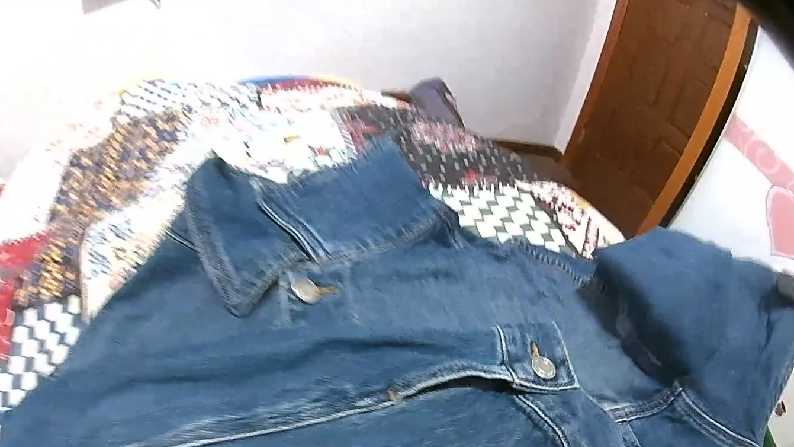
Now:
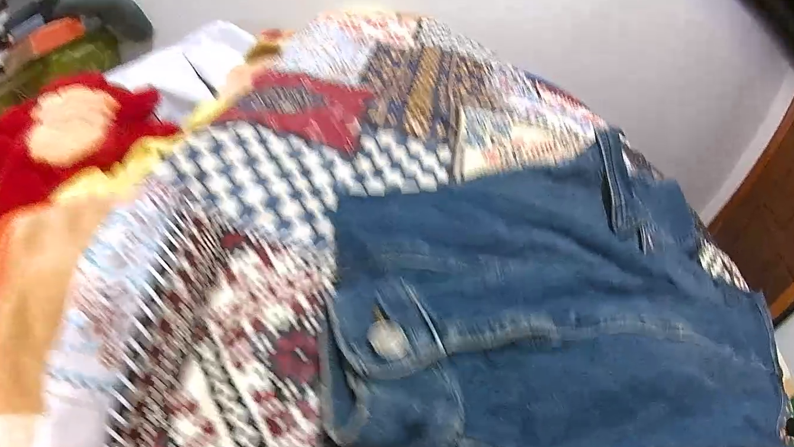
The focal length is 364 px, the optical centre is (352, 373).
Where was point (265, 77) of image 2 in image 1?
out of view
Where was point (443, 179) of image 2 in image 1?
[74, 338]
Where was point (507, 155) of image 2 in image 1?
[130, 263]
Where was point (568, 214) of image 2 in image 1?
[149, 342]
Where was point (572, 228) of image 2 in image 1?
[151, 363]
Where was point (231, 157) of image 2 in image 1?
out of view
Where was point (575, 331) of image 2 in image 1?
out of view
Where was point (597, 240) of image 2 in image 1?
[190, 357]
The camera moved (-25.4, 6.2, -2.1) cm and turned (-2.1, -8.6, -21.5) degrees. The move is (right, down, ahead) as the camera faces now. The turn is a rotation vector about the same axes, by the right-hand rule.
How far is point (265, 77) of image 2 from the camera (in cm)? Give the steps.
Same point in image 1: out of view, so can't triangulate
Depth ≈ 34.4 cm
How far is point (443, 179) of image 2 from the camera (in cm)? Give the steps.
Same point in image 1: (74, 338)
Lens distortion: too large to triangulate
Depth ≈ 29.0 cm
